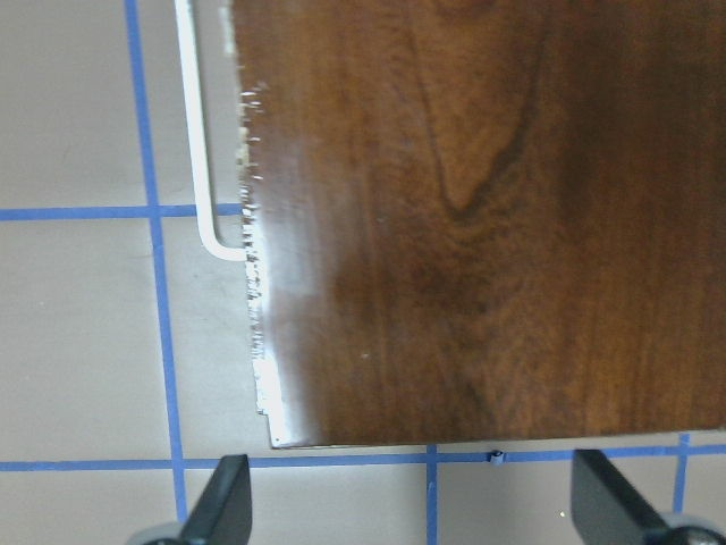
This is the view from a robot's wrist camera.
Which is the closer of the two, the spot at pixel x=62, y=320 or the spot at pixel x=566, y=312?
spot at pixel x=566, y=312

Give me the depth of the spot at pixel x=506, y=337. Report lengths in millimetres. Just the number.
262

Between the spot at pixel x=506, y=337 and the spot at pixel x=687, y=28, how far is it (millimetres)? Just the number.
164

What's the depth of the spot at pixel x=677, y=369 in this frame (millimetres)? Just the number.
265

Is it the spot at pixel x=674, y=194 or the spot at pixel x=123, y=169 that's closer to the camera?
spot at pixel x=674, y=194

